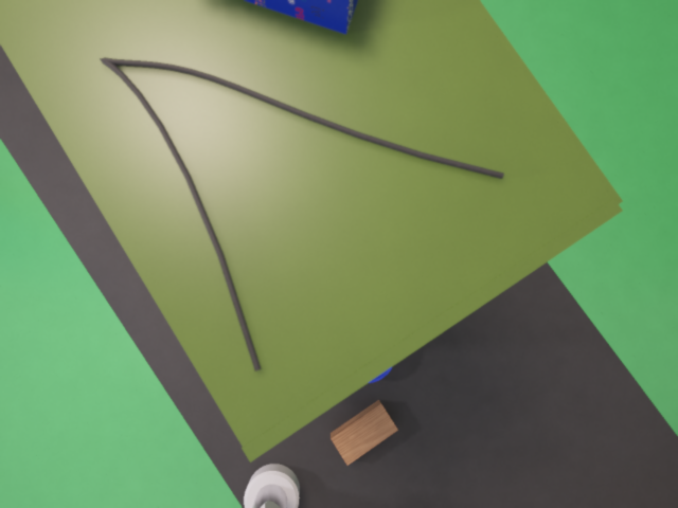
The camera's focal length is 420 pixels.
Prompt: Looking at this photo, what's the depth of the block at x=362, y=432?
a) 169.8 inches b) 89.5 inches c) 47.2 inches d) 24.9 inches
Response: d) 24.9 inches

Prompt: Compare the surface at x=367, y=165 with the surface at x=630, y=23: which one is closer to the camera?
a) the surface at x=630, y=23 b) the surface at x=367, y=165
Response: b) the surface at x=367, y=165

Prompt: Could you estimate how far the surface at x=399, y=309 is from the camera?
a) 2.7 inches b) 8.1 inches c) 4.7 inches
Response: b) 8.1 inches

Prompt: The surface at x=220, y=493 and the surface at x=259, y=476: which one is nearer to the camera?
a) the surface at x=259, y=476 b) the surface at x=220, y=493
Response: a) the surface at x=259, y=476

